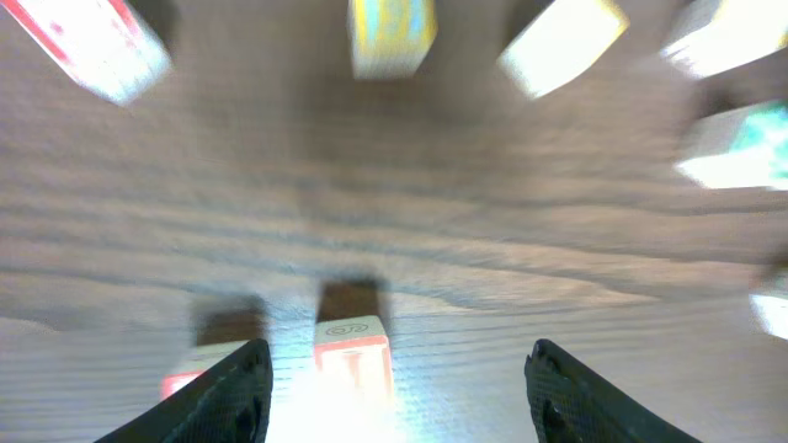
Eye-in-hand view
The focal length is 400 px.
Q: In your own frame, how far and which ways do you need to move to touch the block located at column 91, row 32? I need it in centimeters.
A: Left: 10.8 centimeters, up: 7.1 centimeters, forward: 8.5 centimeters.
